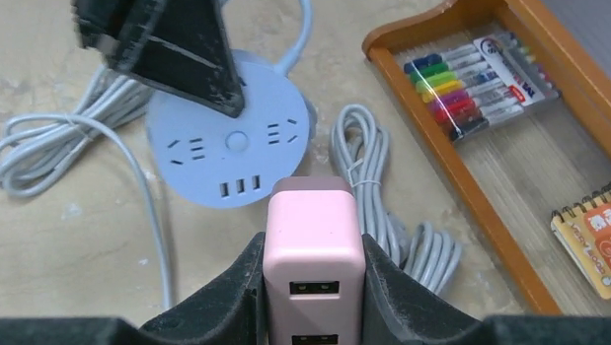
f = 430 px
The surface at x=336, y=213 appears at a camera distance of 11.9 centimetres.
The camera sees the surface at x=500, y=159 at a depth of 42.6 centimetres.
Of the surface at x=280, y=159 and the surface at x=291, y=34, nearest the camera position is the surface at x=280, y=159.
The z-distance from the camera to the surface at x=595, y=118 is 43.3 centimetres.
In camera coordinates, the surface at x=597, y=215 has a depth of 37.7 centimetres.
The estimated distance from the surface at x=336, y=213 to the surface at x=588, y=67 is 26.2 centimetres.
